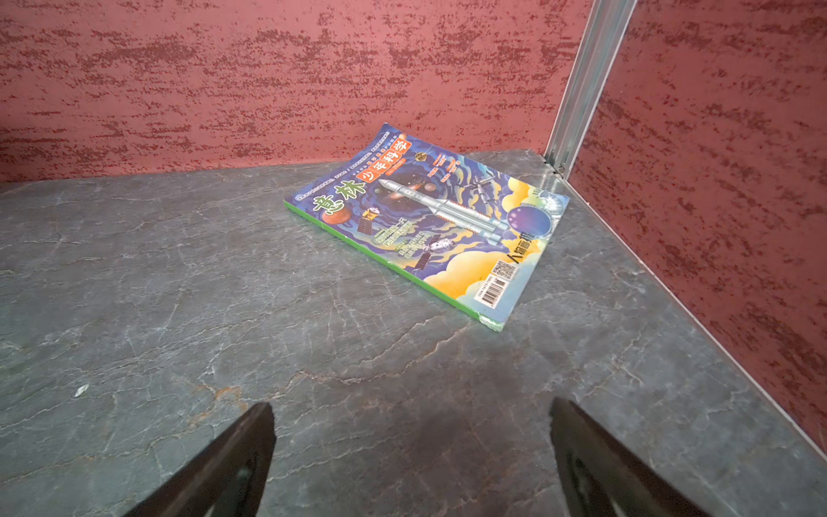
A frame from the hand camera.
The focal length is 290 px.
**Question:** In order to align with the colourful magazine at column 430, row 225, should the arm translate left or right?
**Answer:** right

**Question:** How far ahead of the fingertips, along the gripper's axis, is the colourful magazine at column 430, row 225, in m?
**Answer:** approx. 0.218 m

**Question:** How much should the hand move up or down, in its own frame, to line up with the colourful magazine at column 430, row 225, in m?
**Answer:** down 0.022 m

